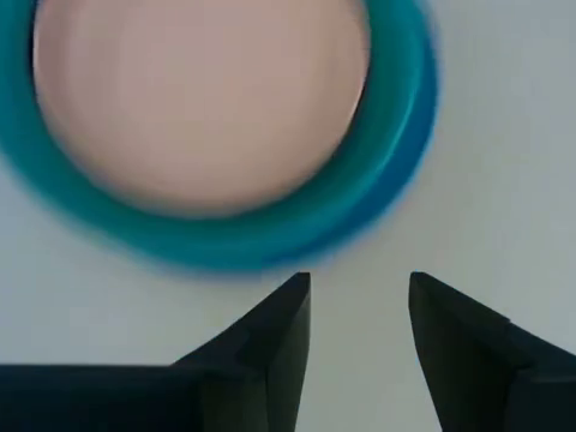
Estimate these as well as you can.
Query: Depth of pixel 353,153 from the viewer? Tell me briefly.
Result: It's 0.222 m away.
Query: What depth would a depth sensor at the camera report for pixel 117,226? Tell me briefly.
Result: 0.210 m.
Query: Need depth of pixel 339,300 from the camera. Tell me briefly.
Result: Looks like 0.248 m.
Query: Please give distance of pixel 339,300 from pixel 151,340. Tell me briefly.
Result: Straight line: 0.118 m.
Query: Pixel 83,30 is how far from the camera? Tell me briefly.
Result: Depth: 0.231 m.
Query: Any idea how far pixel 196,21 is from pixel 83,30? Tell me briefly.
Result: The distance is about 0.063 m.
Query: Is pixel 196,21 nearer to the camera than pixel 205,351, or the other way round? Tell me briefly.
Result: The nearer one is pixel 205,351.
